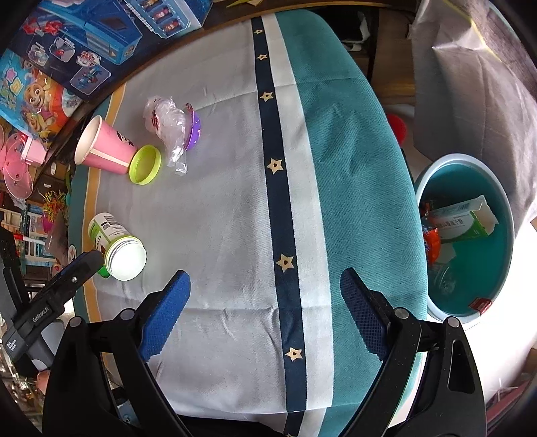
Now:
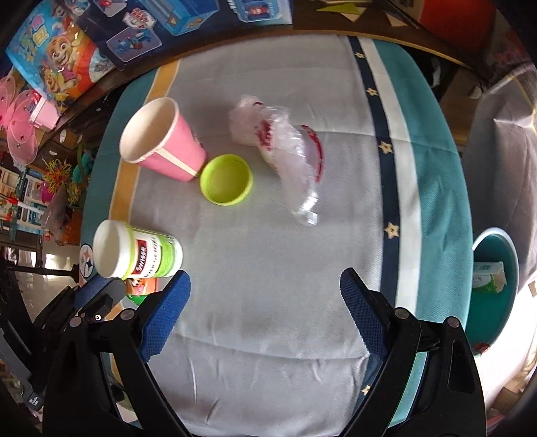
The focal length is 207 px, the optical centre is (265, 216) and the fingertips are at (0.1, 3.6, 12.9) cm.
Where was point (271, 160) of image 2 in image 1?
[161, 137]
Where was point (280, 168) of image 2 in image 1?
[166, 140]
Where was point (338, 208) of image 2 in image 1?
[221, 160]
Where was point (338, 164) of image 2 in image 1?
[223, 124]
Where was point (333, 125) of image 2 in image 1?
[220, 96]
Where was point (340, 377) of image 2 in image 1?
[254, 333]
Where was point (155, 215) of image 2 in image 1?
[108, 206]
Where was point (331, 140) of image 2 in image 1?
[218, 108]
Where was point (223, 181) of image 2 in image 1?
[145, 166]
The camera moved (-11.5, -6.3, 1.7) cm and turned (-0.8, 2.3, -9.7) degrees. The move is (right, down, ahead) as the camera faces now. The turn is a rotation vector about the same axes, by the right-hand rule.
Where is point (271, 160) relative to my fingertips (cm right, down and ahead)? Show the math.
Match in image 1: (161, 137)
Lens distortion: too large to triangulate
Estimated depth ≈ 17.6 cm
Right of the camera = (x - centre x) * depth / focal length = (271 - 265) * 17.6 / 207 = 0.5 cm
Down from the camera = (y - centre y) * depth / focal length = (160 - 216) * 17.6 / 207 = -4.8 cm
From the fingertips = (right, down, depth) - fingertips = (0.5, -4.8, 17.6) - (0.1, 3.6, 12.9) = (0.4, -8.4, 4.7) cm
Would closing now pinch that exact spot? no
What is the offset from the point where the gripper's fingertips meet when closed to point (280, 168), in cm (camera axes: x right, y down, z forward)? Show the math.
Match in image 1: (166, 140)
Lens distortion: too large to triangulate
Estimated depth ≈ 17.2 cm
Right of the camera = (x - centre x) * depth / focal length = (280 - 265) * 17.2 / 207 = 1.2 cm
Down from the camera = (y - centre y) * depth / focal length = (168 - 216) * 17.2 / 207 = -4.0 cm
From the fingertips = (right, down, depth) - fingertips = (1.2, -4.0, 17.2) - (0.1, 3.6, 12.9) = (1.1, -7.6, 4.3) cm
Would closing now pinch that exact spot? no
